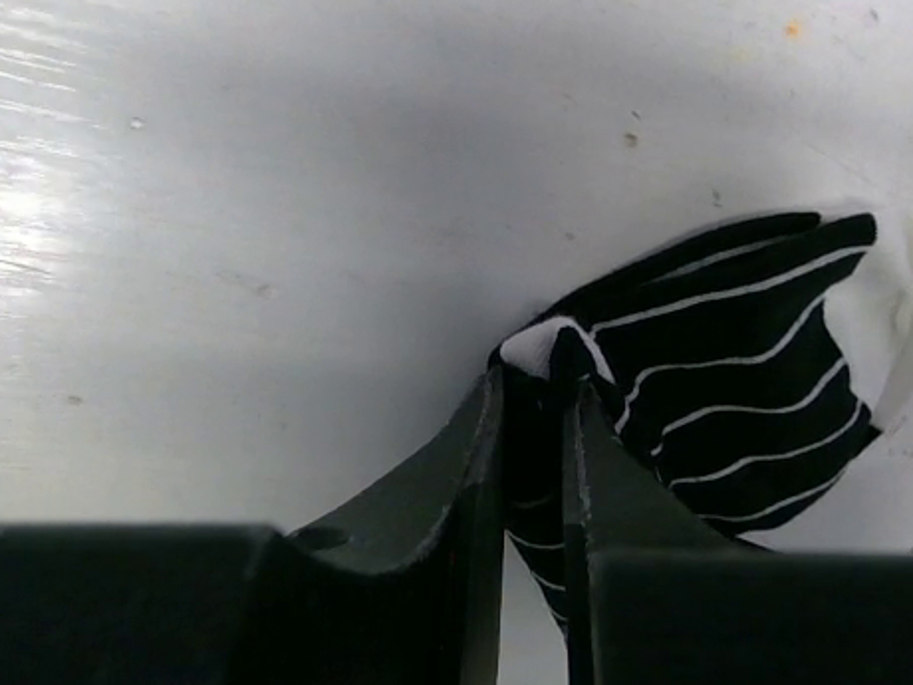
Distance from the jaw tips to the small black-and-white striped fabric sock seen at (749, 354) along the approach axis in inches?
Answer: 0.9
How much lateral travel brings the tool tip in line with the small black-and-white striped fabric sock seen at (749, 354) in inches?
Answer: 1.8 to the right
